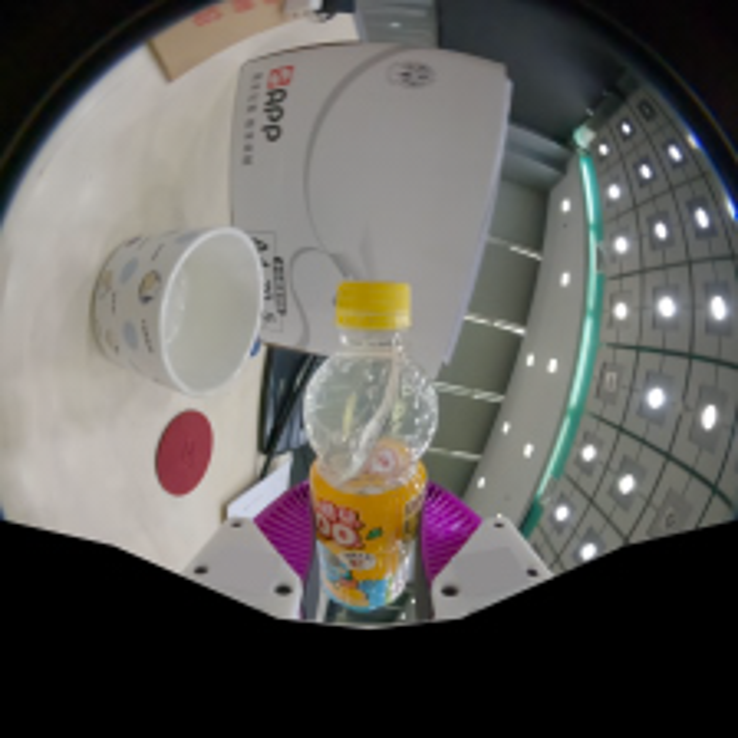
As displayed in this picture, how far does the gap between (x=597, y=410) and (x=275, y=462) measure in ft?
10.081

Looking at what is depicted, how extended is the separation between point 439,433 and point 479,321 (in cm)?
229.9

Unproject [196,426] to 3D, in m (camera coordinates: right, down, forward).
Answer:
(-0.168, 0.057, 0.239)

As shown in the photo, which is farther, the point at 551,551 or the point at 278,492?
the point at 551,551

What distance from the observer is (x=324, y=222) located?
205mm

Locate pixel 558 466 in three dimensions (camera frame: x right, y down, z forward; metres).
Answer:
(2.242, 1.162, 2.722)

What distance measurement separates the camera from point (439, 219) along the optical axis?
0.186 m

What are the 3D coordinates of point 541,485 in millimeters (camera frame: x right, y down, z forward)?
(2197, 1499, 2952)

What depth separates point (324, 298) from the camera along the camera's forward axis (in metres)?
0.249

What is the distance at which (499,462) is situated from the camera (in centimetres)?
450.5

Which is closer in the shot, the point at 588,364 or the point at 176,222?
the point at 176,222

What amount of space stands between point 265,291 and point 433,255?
16.0 centimetres

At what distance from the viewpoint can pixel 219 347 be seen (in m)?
0.174

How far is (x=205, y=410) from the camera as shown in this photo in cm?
25.6

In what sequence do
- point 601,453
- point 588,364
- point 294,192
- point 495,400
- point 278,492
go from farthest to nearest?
1. point 495,400
2. point 588,364
3. point 601,453
4. point 278,492
5. point 294,192

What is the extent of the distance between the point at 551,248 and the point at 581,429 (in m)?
2.972

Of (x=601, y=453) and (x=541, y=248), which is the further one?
(x=541, y=248)

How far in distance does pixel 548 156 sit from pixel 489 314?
3088 mm

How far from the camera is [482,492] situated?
478.1 centimetres

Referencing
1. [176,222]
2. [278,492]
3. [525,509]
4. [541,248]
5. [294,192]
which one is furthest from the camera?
[541,248]

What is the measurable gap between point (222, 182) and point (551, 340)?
14.219 feet

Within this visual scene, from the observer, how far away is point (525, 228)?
410.8 cm

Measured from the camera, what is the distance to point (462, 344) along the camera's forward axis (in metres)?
4.933
